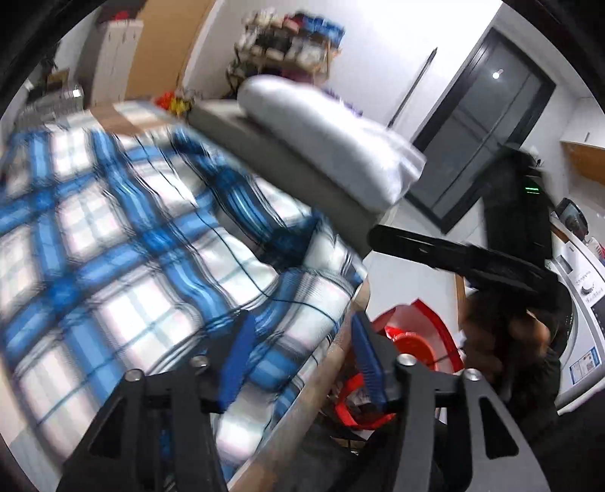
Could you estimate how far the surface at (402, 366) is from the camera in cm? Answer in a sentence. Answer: The camera is 7.0 cm from the surface at (402, 366).
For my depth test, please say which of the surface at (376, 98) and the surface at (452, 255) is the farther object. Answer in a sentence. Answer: The surface at (376, 98) lies farther out.
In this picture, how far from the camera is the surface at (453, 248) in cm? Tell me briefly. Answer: 11.4 cm from the camera.
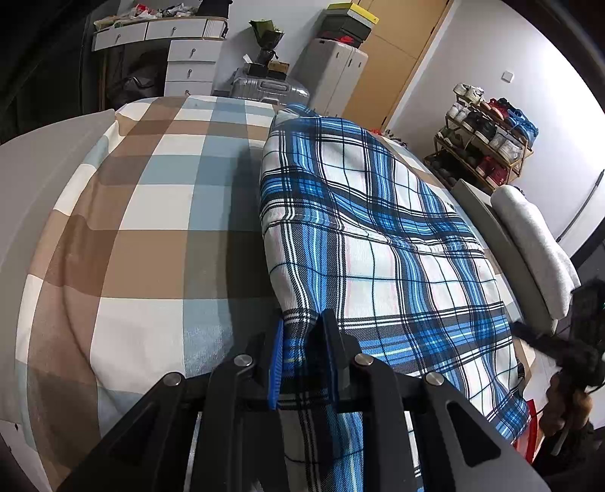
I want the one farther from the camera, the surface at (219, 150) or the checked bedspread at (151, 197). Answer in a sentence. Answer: That would be the surface at (219, 150).
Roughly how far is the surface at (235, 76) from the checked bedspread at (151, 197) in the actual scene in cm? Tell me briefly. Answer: Somewhere around 129.1 cm.
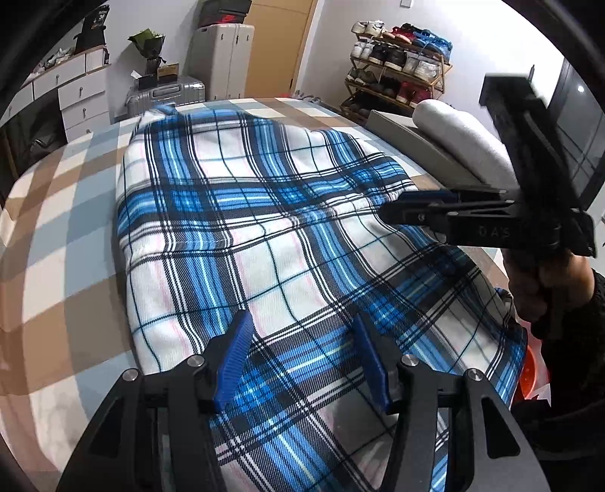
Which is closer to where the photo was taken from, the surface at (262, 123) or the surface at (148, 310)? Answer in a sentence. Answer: The surface at (148, 310) is closer to the camera.
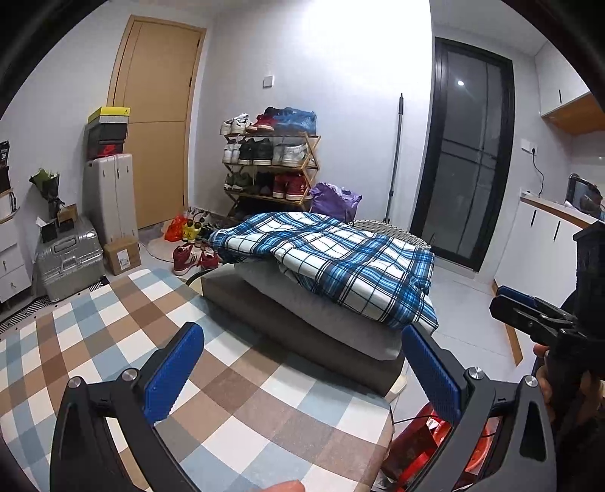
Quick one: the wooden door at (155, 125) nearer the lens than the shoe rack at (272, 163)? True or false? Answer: false
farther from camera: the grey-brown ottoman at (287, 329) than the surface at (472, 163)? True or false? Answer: false
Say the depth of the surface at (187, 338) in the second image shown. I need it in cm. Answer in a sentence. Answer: The surface at (187, 338) in the second image shown sits about 11.8 cm away.
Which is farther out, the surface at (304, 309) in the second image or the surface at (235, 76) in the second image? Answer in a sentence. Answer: The surface at (235, 76) in the second image is deeper.
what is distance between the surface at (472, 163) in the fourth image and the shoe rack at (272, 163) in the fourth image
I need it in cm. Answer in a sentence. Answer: They're about 139.3 cm apart.
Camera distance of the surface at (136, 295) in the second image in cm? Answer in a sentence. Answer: It's about 11.7 cm away.
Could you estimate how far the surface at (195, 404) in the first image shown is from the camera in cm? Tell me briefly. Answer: 5.4 cm from the camera.
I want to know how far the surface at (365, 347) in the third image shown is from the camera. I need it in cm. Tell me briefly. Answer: Roughly 9.0 cm.
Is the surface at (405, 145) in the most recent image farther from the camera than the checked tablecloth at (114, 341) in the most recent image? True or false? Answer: true
